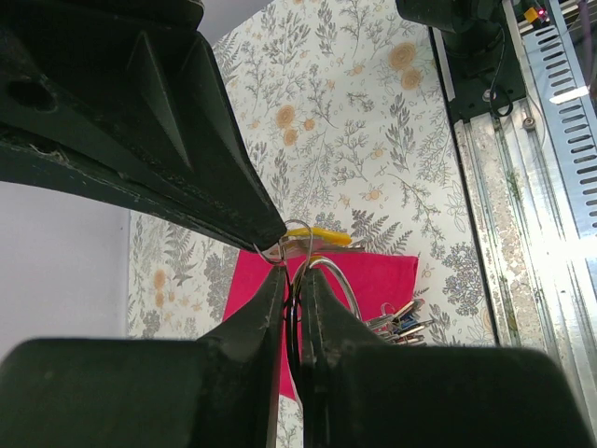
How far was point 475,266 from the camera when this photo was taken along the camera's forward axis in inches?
15.84

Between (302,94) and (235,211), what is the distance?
0.518 m

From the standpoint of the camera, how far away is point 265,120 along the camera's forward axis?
24.65 inches

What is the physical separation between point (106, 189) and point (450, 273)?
1.279ft

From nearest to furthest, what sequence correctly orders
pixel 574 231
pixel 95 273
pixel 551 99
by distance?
pixel 574 231 → pixel 551 99 → pixel 95 273

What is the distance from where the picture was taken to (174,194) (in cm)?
10.8

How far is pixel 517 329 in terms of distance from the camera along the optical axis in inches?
14.57

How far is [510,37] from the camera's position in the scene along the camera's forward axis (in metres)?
0.410

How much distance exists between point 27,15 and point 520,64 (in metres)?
0.469

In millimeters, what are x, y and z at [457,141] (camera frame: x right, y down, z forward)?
(189, -106, 434)

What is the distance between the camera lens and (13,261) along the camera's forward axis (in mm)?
659

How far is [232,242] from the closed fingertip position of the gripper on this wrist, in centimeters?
3.5

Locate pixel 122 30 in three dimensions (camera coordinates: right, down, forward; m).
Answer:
(-0.054, -0.060, 0.108)

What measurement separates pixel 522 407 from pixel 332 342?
1.83 inches

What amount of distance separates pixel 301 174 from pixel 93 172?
0.469 m

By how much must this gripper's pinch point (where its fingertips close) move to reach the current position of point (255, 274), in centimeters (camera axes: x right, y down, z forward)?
(-6.7, 5.2, 41.3)

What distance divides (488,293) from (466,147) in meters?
0.170

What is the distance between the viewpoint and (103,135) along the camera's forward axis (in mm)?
94

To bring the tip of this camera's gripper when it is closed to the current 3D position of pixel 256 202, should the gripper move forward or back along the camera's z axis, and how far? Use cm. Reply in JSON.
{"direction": "back", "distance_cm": 2.7}

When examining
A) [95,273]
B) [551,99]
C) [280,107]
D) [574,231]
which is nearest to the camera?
[574,231]

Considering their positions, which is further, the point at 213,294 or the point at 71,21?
the point at 213,294

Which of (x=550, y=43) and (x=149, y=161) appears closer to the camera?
(x=149, y=161)

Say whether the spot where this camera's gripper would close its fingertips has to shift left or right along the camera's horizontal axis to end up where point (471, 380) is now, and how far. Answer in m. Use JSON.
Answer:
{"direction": "right", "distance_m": 0.019}

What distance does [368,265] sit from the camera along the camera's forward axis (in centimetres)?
45.8

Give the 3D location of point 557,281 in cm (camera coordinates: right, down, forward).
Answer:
(25.6, 5.2, 35.7)

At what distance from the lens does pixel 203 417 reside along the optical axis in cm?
3.2
